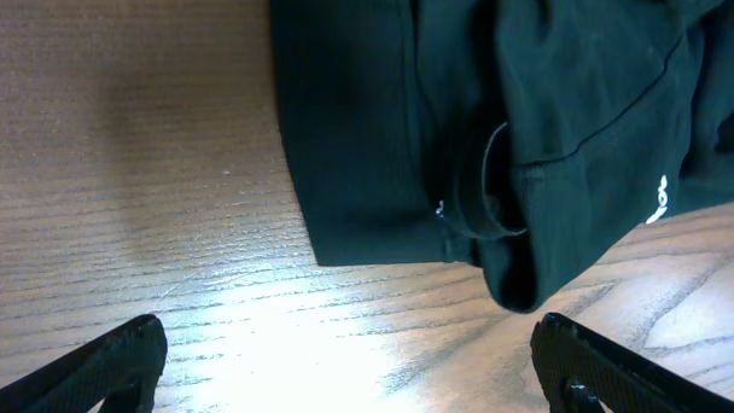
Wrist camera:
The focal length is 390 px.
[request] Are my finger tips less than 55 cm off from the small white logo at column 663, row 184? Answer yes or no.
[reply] Yes.
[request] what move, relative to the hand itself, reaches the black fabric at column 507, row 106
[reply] Right 7.6 cm, up 2.8 cm, forward 11.8 cm.
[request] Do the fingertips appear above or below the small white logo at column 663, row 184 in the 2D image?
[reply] Below.
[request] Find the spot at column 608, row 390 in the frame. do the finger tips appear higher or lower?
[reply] Higher.
